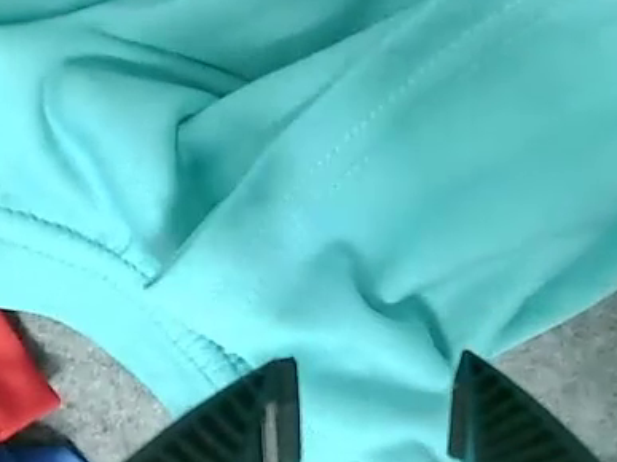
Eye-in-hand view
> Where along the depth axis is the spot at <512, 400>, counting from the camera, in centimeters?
11.4
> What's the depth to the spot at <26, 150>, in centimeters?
15.6
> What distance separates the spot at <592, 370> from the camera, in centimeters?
20.7
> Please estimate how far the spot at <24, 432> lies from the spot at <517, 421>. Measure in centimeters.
16.1
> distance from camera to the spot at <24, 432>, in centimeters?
21.5
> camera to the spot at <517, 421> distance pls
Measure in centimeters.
10.8
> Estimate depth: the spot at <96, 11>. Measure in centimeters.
15.8
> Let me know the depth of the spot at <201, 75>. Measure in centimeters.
15.7
